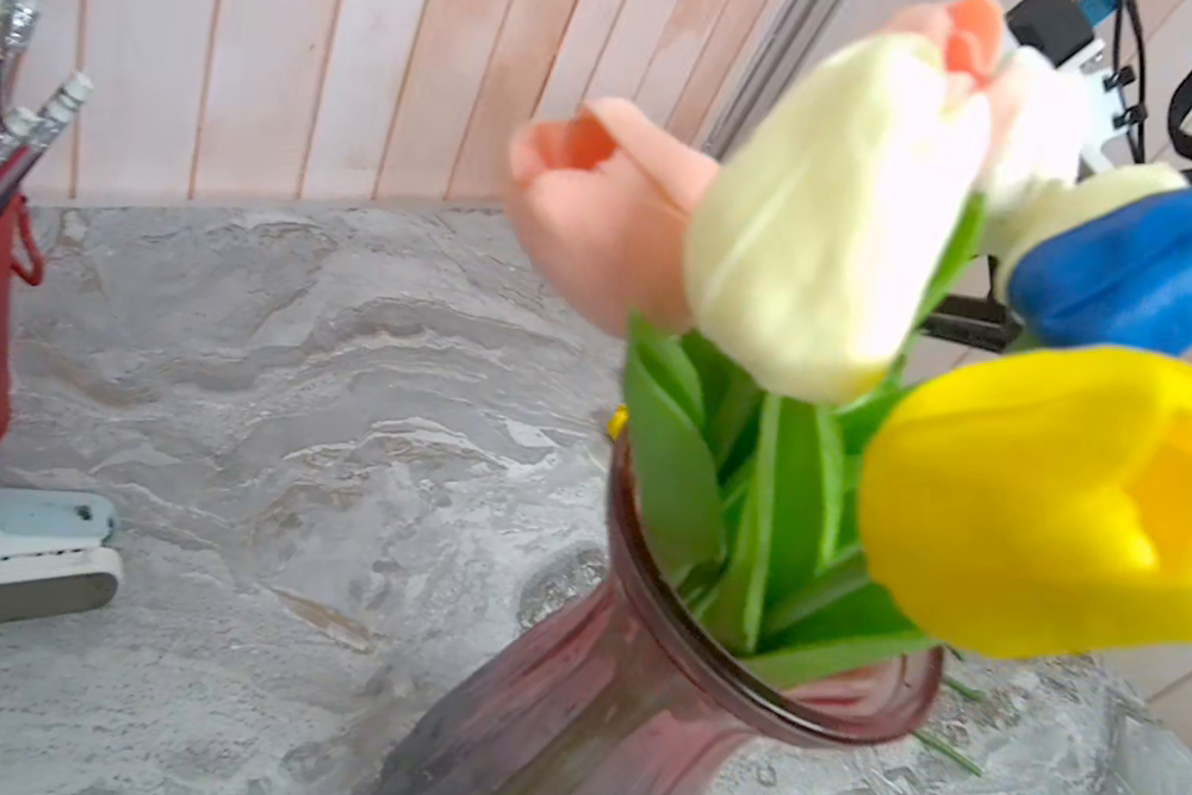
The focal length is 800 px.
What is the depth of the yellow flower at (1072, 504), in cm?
8.0
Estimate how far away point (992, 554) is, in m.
0.087
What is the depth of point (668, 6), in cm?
67.5
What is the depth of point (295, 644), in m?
0.353
